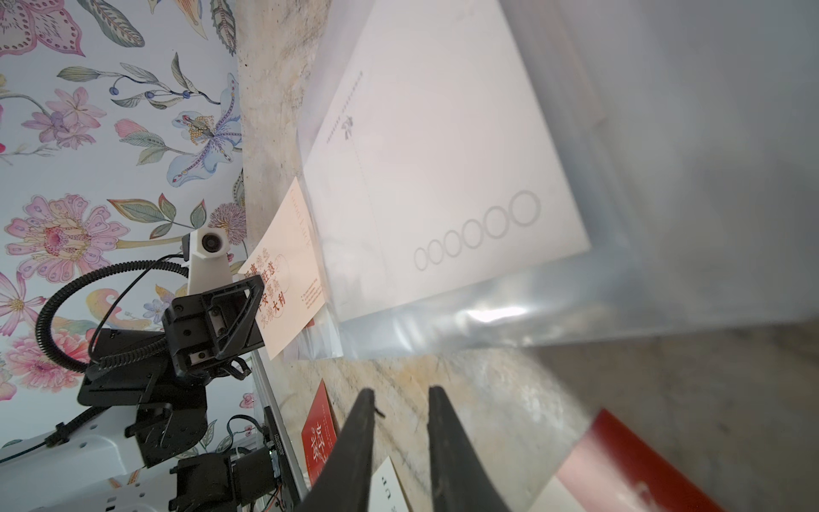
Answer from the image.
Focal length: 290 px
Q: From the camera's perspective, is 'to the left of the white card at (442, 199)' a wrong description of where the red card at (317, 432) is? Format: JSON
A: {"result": "no"}
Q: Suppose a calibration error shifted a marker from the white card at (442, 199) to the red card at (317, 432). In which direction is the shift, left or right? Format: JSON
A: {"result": "left"}
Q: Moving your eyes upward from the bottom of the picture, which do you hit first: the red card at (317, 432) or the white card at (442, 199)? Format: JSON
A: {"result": "the red card"}
